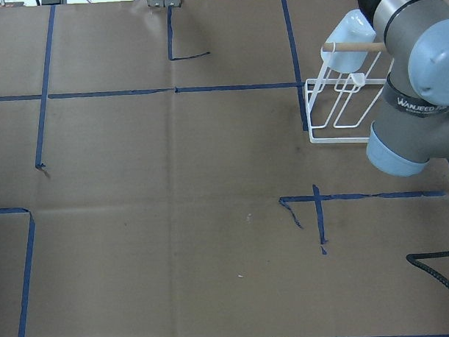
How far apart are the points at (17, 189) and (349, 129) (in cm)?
60.5
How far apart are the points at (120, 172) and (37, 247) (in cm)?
19.5
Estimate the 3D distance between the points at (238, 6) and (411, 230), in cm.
55.9
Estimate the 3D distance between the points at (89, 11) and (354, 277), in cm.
74.7
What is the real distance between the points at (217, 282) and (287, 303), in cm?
11.3
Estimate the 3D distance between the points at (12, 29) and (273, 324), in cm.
78.9
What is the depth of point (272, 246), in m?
0.846
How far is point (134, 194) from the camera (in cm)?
89.8
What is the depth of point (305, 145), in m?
0.914
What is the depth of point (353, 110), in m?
0.942
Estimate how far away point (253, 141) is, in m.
0.931
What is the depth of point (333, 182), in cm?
88.7
